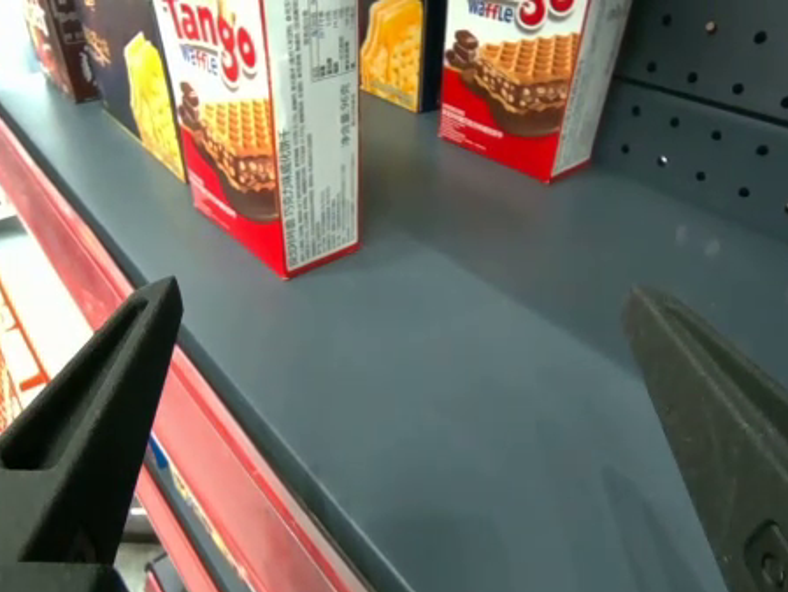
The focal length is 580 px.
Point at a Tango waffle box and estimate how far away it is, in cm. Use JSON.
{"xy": [532, 50], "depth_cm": 32.3}
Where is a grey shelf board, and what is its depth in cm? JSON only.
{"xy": [423, 375], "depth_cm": 23.0}
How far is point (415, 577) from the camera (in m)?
0.17
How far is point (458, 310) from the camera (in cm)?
26.1
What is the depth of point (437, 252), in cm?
29.6
